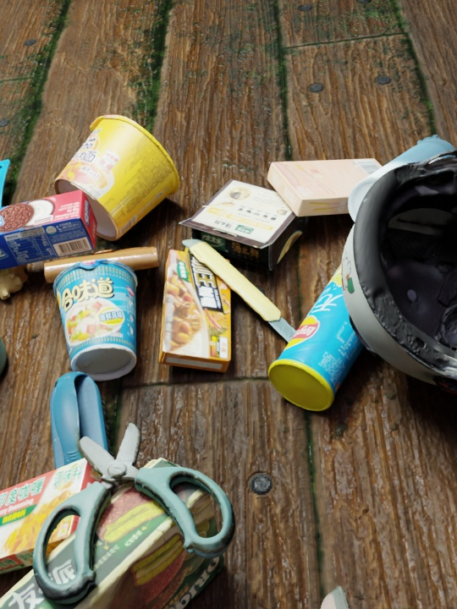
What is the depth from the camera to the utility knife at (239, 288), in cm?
88.0
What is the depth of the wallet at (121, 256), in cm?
93.1
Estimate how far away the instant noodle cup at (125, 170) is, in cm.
100.1
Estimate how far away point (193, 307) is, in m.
0.87
